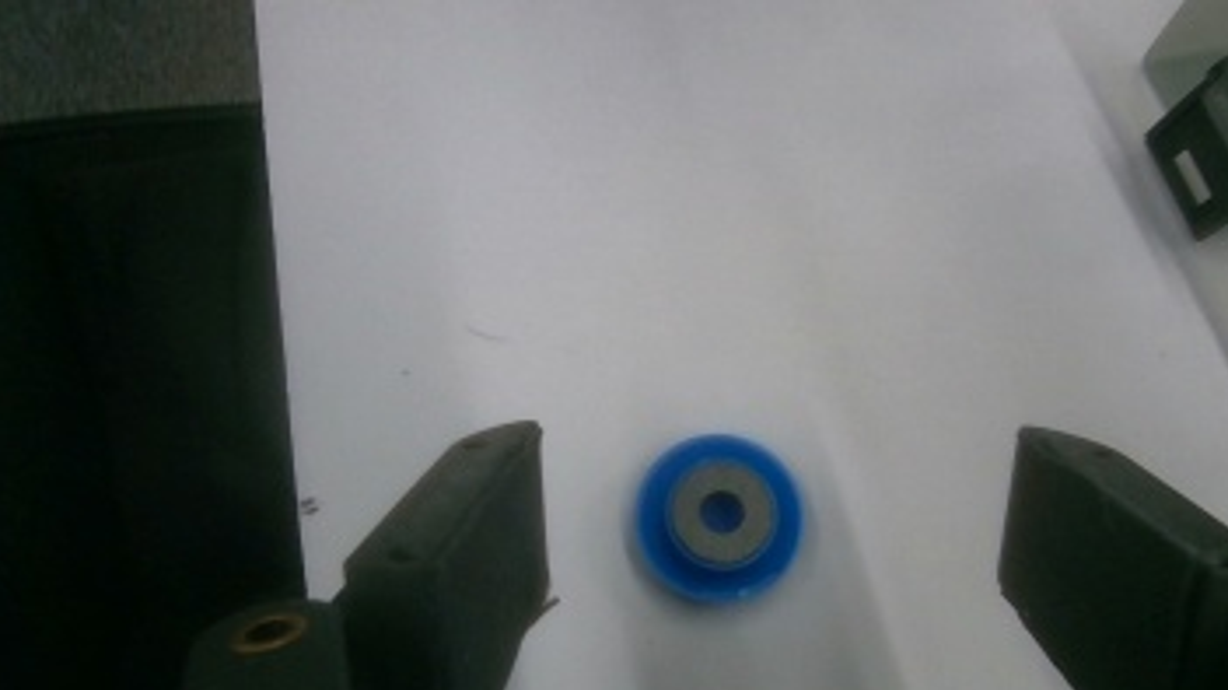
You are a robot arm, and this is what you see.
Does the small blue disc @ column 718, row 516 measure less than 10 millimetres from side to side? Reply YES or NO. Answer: NO
